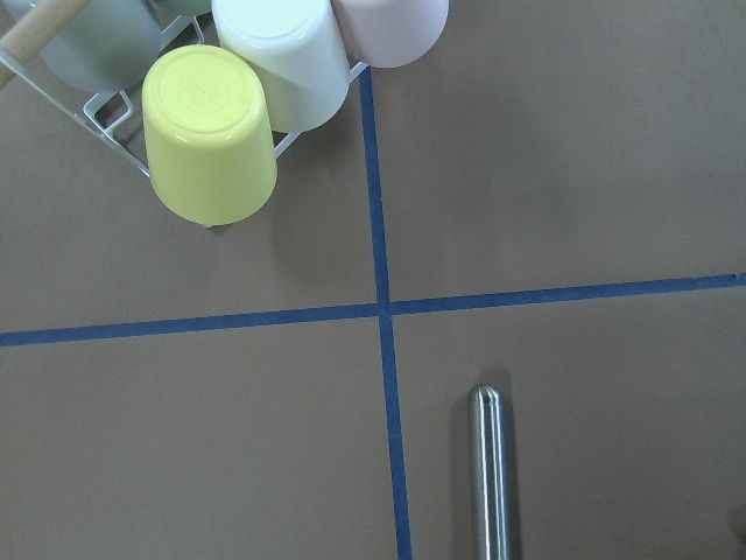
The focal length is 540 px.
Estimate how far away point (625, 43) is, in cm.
42.5
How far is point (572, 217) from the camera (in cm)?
41.1
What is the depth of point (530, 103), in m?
0.420
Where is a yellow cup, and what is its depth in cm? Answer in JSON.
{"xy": [208, 134], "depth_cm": 25.7}
